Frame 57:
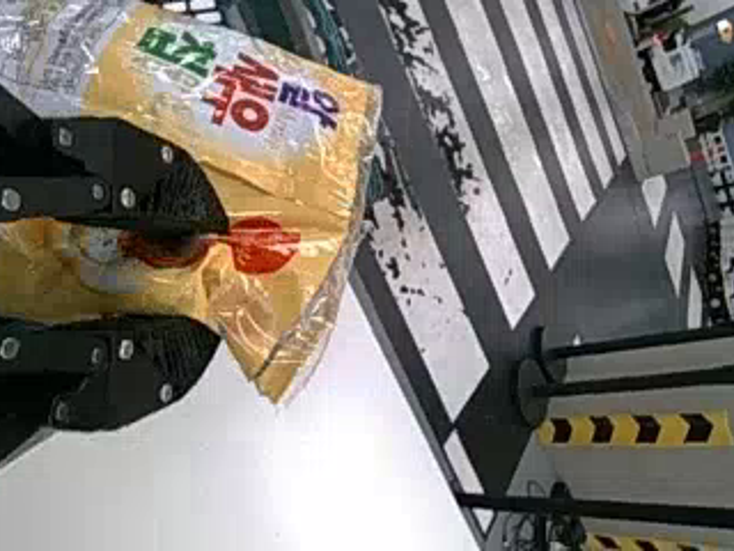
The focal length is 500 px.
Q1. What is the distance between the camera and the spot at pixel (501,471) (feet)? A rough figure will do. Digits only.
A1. 7

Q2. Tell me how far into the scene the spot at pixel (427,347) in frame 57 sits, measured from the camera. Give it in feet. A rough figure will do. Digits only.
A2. 6

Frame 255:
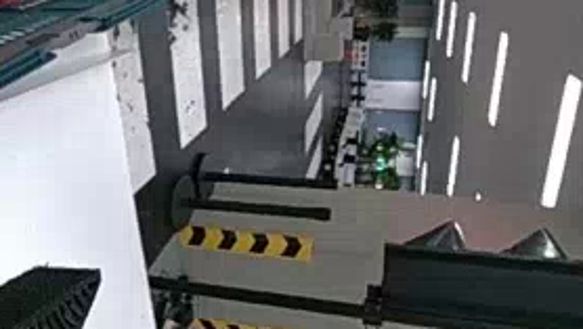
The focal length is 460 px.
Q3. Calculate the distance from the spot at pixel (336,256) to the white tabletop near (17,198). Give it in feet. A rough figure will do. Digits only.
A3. 7

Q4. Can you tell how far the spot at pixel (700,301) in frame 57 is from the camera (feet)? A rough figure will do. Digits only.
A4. 24

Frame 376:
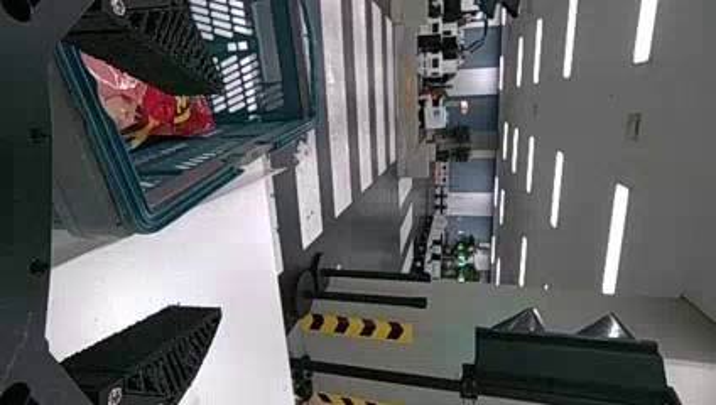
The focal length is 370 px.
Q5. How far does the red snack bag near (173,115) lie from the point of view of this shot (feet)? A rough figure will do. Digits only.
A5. 1

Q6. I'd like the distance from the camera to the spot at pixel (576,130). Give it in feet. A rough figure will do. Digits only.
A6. 17

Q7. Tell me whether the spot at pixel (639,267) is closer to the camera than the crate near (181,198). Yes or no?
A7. No.

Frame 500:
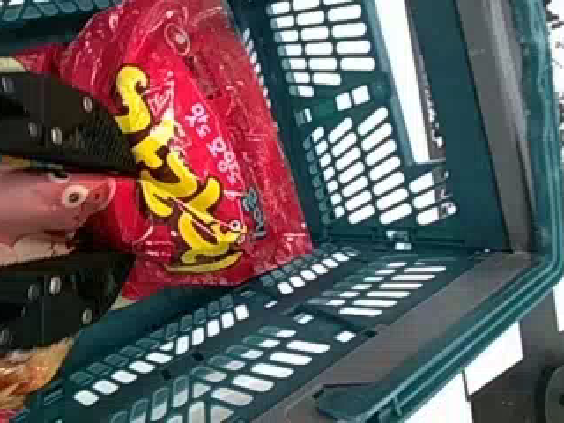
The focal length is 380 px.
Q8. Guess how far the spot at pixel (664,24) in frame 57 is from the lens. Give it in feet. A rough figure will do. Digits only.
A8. 25

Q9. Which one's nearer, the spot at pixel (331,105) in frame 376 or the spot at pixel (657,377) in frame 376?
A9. spot at pixel (657,377) in frame 376

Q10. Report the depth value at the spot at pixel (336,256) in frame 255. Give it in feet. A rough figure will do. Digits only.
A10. 8

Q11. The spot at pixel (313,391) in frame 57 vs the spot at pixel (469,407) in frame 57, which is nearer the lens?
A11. spot at pixel (313,391) in frame 57

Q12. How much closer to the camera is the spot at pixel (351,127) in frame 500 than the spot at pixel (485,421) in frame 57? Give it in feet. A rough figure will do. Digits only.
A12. 6

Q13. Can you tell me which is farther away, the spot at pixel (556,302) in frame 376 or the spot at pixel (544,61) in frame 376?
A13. spot at pixel (544,61) in frame 376

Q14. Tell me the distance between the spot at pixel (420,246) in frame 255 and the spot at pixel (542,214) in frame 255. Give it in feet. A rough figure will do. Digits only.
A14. 5

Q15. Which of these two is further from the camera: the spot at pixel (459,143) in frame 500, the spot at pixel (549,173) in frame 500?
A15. spot at pixel (459,143) in frame 500

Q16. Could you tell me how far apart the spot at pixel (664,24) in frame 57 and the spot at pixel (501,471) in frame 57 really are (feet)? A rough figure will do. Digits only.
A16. 28

